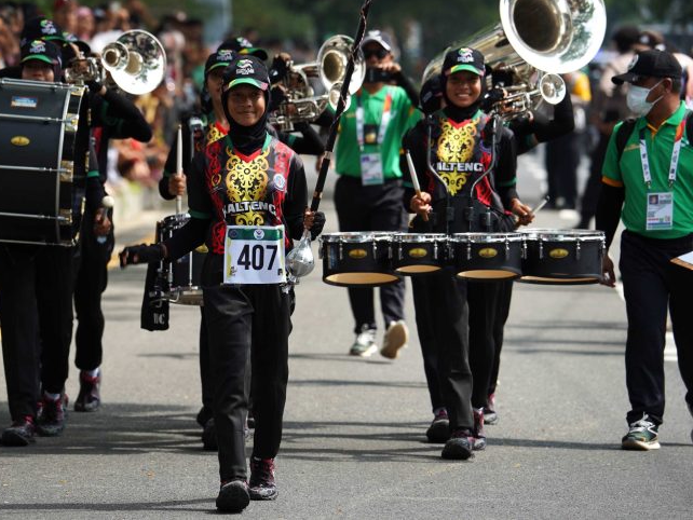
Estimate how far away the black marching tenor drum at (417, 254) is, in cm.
1775.0
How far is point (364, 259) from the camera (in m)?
17.766
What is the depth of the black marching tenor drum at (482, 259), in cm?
1781.2
